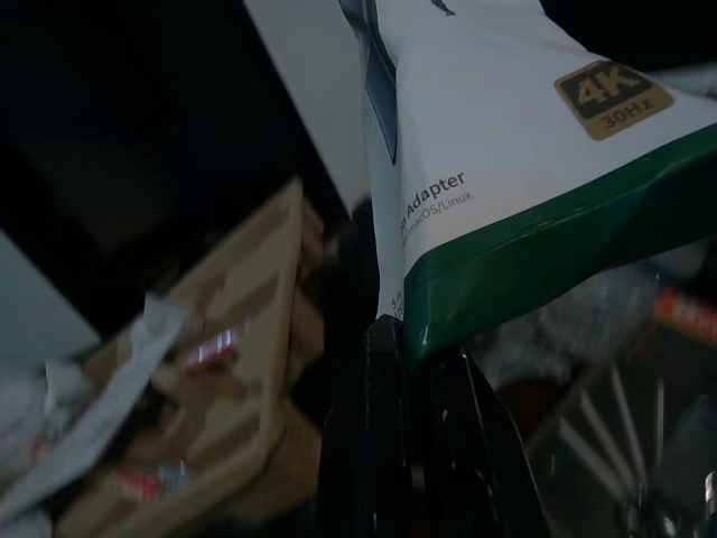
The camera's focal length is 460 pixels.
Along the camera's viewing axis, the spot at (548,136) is 94 millimeters out.
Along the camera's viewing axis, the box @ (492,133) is 102 millimeters out.
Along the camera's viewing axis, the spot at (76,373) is 389 millimeters out.
